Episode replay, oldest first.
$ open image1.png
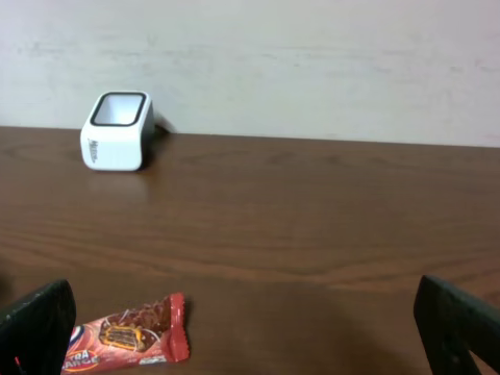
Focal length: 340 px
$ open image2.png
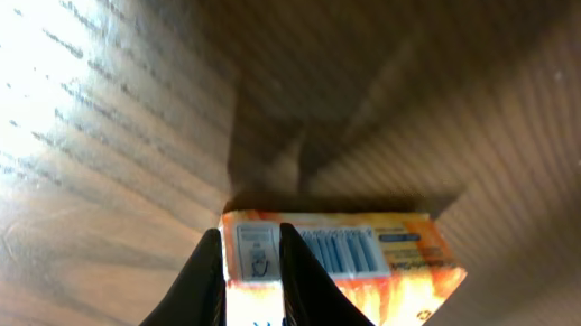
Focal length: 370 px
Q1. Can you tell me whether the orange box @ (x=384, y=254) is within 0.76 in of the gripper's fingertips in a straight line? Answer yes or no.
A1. No

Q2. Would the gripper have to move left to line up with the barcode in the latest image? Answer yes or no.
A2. No

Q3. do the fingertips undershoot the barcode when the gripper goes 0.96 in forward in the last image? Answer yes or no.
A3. No

